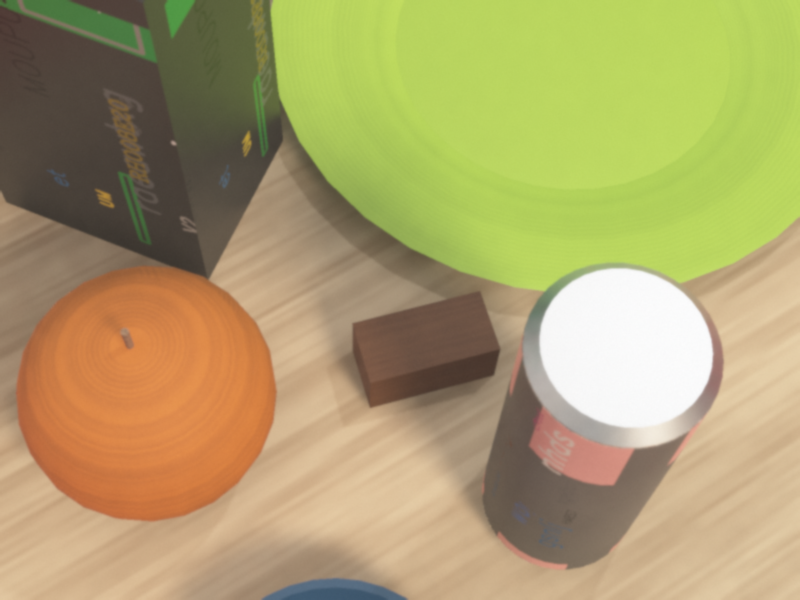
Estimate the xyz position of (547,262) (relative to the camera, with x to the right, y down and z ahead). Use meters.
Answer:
(0.055, -0.014, 0.485)

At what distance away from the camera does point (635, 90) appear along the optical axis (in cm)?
53.2

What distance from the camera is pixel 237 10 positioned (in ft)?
1.362

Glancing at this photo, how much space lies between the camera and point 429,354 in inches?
17.95

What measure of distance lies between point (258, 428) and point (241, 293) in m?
0.087

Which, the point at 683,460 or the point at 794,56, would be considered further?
the point at 794,56

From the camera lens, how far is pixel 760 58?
0.535 meters

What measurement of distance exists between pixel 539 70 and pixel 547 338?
0.222 meters

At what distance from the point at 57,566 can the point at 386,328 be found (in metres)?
0.139

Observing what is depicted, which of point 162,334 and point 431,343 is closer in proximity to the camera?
point 162,334

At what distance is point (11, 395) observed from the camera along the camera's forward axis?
47.1 cm

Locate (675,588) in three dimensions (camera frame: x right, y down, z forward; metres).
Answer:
(0.094, 0.099, 0.447)

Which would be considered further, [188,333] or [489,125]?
[489,125]

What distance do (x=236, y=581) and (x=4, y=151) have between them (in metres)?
0.172

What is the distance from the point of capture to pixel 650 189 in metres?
0.509

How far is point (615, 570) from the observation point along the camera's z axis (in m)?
0.450

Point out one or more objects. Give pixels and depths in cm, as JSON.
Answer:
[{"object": "can", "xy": [597, 410], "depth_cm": 33.1}]

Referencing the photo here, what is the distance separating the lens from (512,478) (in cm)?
39.6
